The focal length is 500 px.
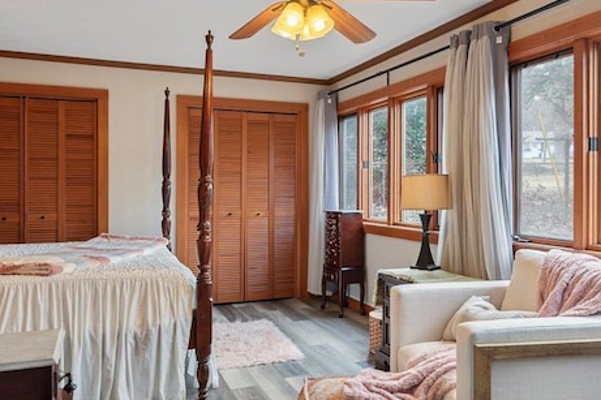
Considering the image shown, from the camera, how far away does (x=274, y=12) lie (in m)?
2.50

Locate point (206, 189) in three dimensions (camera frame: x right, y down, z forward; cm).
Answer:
(-57, -6, 304)

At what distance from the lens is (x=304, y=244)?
18.8 feet

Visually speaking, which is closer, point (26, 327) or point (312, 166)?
point (26, 327)

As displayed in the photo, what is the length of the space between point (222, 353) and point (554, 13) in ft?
10.5

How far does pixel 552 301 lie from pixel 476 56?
5.65 feet

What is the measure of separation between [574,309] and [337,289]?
10.7 feet

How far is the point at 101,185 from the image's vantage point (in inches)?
195

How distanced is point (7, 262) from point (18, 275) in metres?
0.25

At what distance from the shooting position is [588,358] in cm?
184

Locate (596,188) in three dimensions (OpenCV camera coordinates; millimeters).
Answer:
(1613, -64, 2673)

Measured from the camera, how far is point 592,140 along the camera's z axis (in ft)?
8.77

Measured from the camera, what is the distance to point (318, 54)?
4566 millimetres

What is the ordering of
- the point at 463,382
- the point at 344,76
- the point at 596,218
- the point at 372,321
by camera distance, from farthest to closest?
the point at 344,76 → the point at 372,321 → the point at 596,218 → the point at 463,382

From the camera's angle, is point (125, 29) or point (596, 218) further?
point (125, 29)

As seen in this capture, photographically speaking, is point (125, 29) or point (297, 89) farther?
point (297, 89)

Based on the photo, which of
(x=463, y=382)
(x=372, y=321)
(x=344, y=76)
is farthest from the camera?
(x=344, y=76)

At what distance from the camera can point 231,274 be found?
5448mm

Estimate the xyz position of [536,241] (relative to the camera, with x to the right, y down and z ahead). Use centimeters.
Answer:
(146, 26, 305)

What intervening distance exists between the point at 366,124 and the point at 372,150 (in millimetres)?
278

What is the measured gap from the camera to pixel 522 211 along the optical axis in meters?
3.22

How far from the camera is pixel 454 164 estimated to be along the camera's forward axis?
342 cm

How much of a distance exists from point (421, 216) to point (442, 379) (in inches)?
67.0
